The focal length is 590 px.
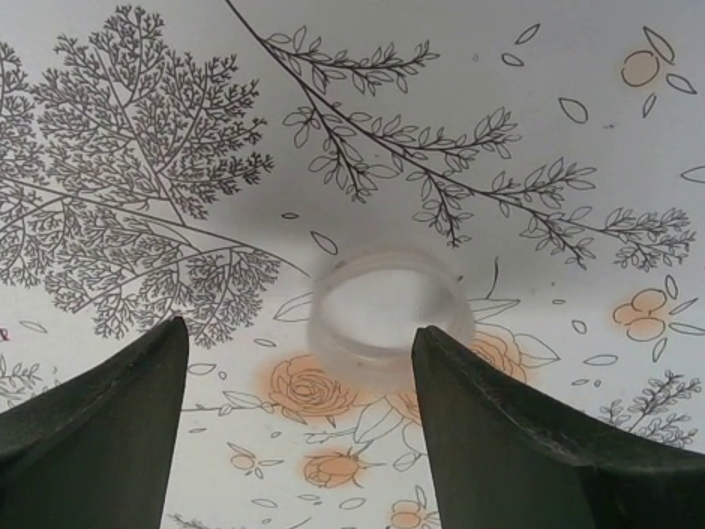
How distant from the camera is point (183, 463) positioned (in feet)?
0.642

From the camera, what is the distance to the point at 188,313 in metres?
0.159

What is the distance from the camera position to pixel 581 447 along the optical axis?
0.074 meters

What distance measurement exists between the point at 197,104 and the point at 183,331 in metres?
0.054

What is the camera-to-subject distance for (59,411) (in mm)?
84

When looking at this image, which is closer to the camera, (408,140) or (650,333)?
(408,140)

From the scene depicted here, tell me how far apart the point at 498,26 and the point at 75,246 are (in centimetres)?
11.2

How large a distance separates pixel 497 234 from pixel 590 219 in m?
0.021

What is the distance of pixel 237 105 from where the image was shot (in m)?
0.126

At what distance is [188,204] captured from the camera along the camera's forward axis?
14.0 centimetres

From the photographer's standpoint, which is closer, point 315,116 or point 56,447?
point 56,447

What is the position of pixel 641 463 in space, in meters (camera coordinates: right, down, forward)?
(0.030, 0.021, 0.065)

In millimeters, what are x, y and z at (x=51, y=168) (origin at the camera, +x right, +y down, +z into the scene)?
(-71, -23, 134)

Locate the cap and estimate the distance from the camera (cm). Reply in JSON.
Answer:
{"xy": [392, 312], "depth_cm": 15.9}

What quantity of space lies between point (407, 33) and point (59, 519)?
103mm

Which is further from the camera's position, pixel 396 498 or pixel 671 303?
pixel 396 498

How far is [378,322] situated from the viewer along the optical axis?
16.1 cm

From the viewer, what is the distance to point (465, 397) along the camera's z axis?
4.02 inches
